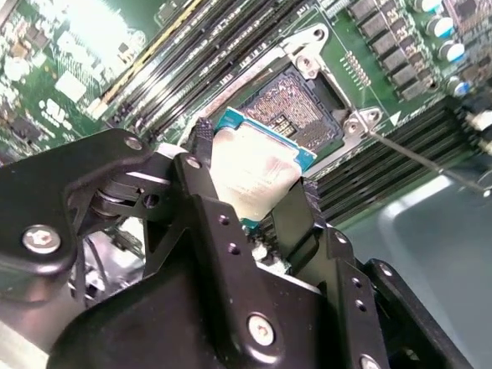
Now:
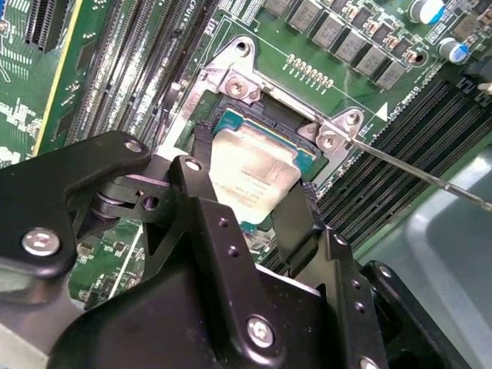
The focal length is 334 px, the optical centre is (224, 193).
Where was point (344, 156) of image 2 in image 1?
[356, 144]
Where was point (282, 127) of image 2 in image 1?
[323, 106]
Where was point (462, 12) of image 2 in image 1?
[470, 61]
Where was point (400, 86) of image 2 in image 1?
[414, 102]
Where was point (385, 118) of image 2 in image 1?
[395, 123]
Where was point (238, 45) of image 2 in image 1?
[316, 31]
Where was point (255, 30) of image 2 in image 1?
[332, 24]
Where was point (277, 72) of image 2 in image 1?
[334, 62]
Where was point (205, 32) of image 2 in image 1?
[297, 12]
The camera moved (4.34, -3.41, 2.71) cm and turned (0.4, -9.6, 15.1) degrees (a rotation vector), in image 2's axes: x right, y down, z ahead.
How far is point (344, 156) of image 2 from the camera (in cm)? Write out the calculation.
Match in image 1: (356, 144)
Lens distortion: small
Without the rotation = (356, 144) rotated by (-0.4, 9.6, -15.1) degrees = (406, 99)
Disparity in x = 406 − 344 = 62 px
Pixels from centre = 406 − 224 = 182 px
Depth = (focal length × move right − pixels from centre × move ahead) ÷ disparity = (334 × 4.34 − 182 × 2.71) ÷ 62 = (1449.56 − 493.22) ÷ 62 = 956.34 ÷ 62 = 15.4 cm
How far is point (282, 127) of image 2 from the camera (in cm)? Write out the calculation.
Match in image 1: (323, 106)
Lens distortion: small
Without the rotation = (323, 106) rotated by (-0.4, 9.6, -15.1) degrees = (358, 72)
Disparity in x = 358 − 282 = 76 px
Pixels from centre = 358 − 224 = 134 px
Depth = (focal length × move right − pixels from centre × move ahead) ÷ disparity = (334 × 4.34 − 134 × 2.71) ÷ 76 = (1449.56 − 363.14) ÷ 76 = 1086.42 ÷ 76 = 14.3 cm
